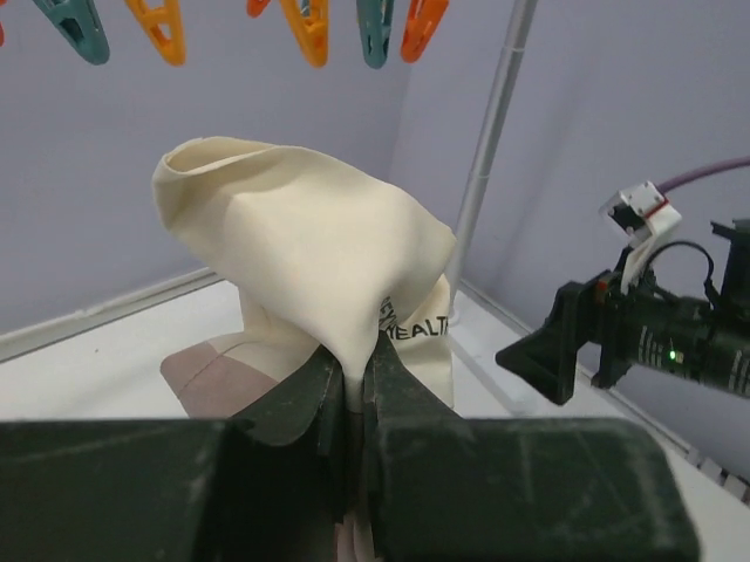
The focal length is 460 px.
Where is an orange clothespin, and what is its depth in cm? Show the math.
Pixel: (420, 32)
Endpoints: (406, 20), (433, 34)
Size in pixels = sqrt((433 - 406)**2 + (34 - 20)**2) = 30 px
Actual size ~ 2.2 cm
Depth = focal length * actual size / size in pixels = 460 * 2.2 / 30 = 33.7 cm
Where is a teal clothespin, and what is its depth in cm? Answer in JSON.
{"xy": [89, 47], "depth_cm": 23.5}
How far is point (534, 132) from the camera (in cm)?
66.0
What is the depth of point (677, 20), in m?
0.497
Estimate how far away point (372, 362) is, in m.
0.110
